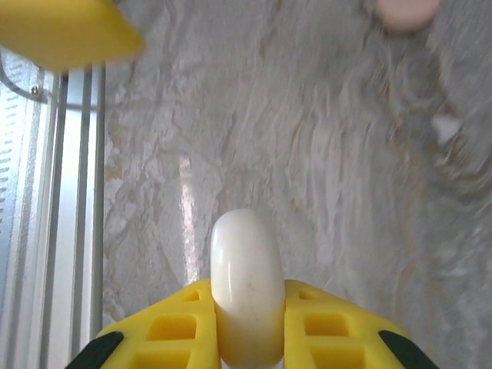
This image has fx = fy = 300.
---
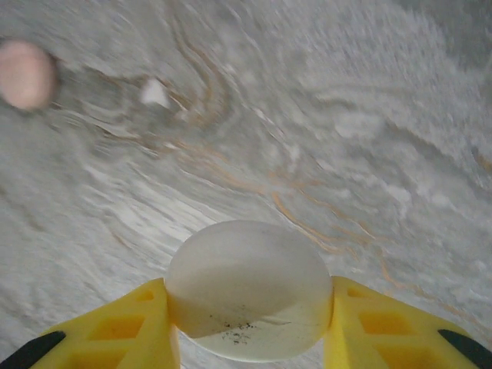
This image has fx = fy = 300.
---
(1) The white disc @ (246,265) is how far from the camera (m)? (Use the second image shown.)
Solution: 0.075 m
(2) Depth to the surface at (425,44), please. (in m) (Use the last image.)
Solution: 0.146 m
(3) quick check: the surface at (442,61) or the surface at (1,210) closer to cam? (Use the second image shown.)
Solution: the surface at (442,61)
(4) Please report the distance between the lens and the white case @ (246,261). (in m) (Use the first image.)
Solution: 0.079 m
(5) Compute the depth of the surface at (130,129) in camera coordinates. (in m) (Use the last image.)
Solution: 0.214 m
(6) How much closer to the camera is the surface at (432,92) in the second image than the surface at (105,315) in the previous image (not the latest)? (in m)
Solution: 0.094 m
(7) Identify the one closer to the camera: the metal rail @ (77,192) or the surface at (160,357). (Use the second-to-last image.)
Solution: the surface at (160,357)
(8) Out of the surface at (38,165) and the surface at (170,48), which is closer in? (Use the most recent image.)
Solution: the surface at (170,48)
